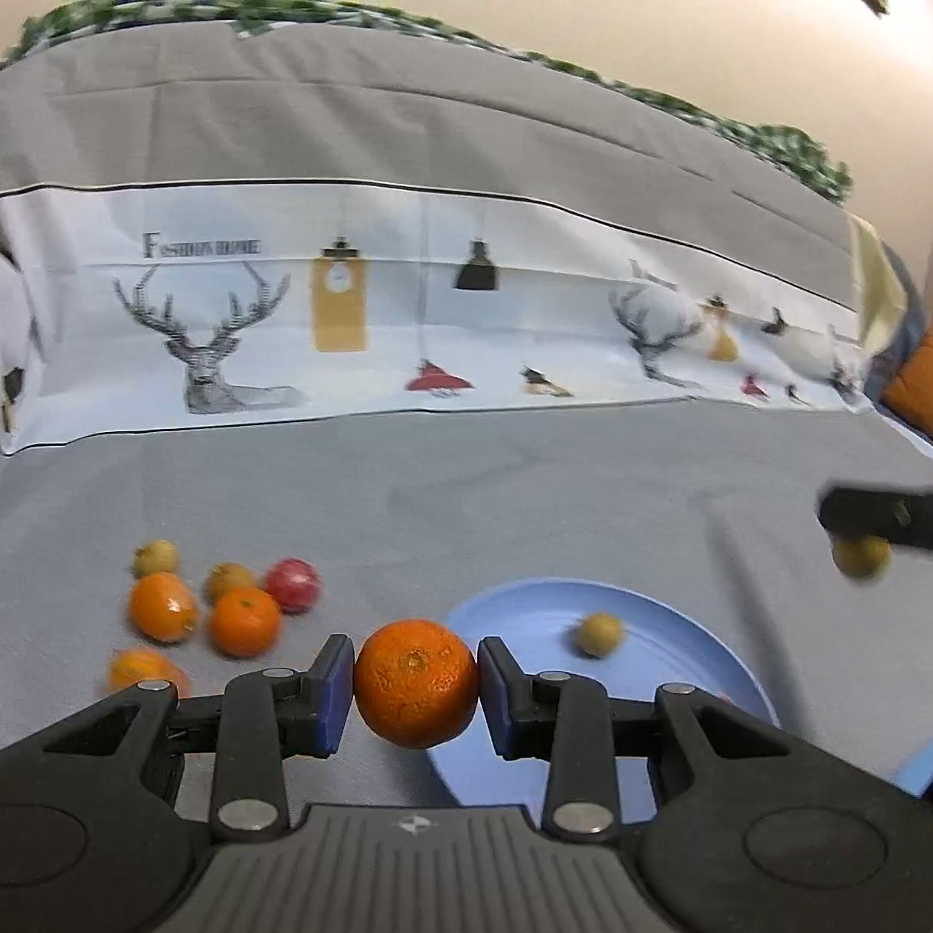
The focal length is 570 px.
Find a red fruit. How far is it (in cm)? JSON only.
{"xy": [292, 582], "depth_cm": 31.3}
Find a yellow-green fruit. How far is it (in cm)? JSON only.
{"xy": [599, 634], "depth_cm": 30.9}
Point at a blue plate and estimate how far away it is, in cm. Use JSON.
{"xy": [535, 613], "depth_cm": 32.9}
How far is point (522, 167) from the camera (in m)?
0.613
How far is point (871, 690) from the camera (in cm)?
30.5
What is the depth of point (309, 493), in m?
0.426
